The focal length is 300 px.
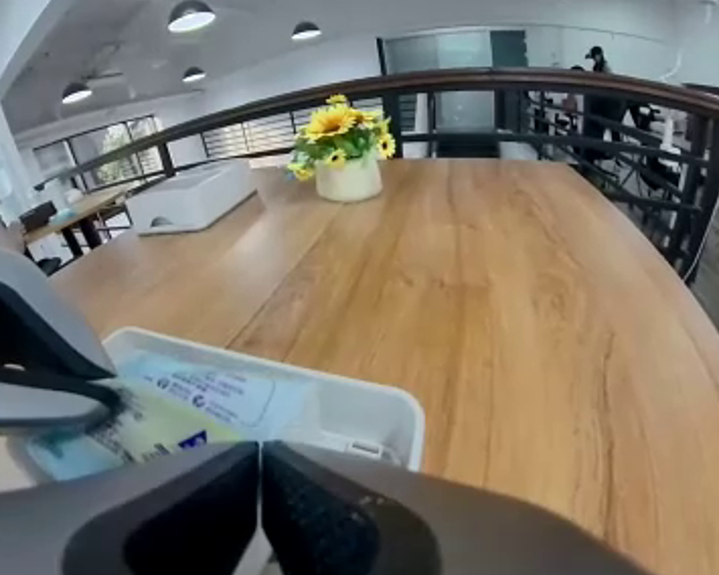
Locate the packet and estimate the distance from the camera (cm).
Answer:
(187, 389), 10.9 cm

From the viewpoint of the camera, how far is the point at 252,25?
3994mm

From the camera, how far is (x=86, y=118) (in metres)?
3.32

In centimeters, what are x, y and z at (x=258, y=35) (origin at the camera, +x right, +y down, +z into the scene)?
(-143.3, -444.4, 425.1)

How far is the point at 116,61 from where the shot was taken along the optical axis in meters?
3.03

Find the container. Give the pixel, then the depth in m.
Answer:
(393,426), 0.149 m

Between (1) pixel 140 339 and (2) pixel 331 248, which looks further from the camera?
(2) pixel 331 248

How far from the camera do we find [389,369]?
232 mm

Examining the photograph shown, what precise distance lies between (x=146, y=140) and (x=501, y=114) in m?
5.51

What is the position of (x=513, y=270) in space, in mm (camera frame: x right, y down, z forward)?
(168, -18, 338)

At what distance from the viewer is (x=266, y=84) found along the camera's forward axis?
4.98 metres

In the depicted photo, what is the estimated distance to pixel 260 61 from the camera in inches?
192.04

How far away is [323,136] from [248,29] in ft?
18.65

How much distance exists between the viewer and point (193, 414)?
0.10 metres

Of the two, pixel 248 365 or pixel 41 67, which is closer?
pixel 248 365

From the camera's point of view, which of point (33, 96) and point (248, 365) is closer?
point (248, 365)

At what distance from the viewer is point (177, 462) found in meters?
0.07

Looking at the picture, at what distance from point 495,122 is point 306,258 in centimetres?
597.4

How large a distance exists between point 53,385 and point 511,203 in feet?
1.93
